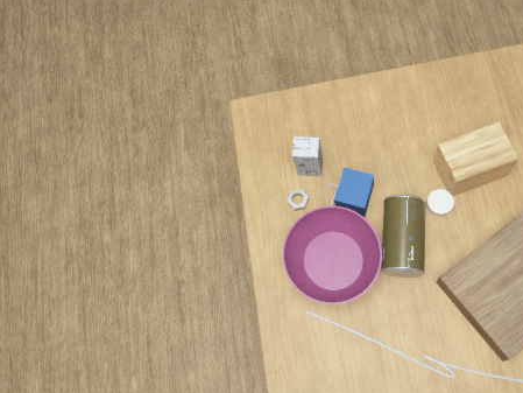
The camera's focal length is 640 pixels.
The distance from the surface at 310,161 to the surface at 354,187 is 8.3 centimetres.
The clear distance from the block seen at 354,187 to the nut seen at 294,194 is 4.9 centimetres.
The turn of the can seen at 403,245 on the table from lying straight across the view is 84°.
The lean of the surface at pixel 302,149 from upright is 89°.
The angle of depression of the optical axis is 71°.
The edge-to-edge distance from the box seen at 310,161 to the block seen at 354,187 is 3.9 centimetres.
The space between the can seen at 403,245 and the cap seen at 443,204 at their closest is 0.8 centimetres.
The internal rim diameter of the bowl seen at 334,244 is 14.9 centimetres.
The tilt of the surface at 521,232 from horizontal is 0°.
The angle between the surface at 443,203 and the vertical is 90°.
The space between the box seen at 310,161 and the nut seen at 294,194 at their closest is 2.9 centimetres.
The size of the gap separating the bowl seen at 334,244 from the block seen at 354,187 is 0.9 centimetres.
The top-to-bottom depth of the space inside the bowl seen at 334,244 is 5.3 centimetres.
